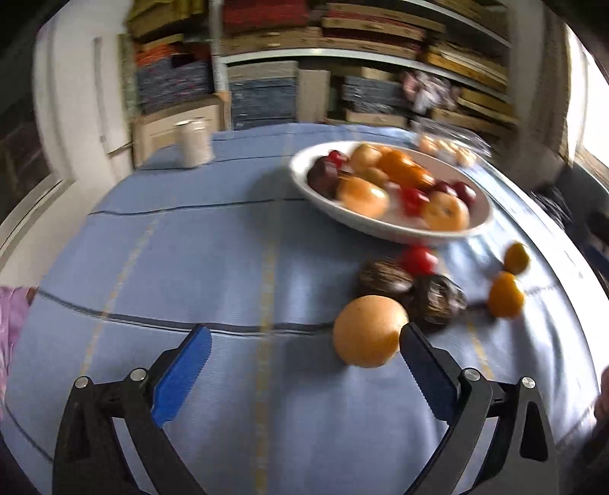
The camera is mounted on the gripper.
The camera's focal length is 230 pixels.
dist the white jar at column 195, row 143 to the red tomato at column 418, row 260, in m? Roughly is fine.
0.39 meters
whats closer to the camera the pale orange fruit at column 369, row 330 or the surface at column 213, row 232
the pale orange fruit at column 369, row 330
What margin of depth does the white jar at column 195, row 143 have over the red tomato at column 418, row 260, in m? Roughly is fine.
0.18 meters
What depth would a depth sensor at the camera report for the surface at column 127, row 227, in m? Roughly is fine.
0.24 meters
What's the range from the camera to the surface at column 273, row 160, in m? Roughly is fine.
0.37 meters
